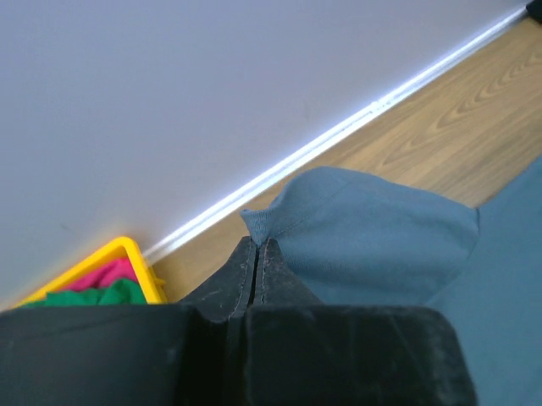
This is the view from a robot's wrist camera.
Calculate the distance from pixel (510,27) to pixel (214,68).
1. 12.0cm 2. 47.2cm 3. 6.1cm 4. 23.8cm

2.

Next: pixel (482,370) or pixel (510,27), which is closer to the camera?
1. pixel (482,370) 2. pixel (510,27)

1.

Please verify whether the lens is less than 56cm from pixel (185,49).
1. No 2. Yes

2.

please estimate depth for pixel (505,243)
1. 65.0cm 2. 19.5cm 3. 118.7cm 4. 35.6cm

4.

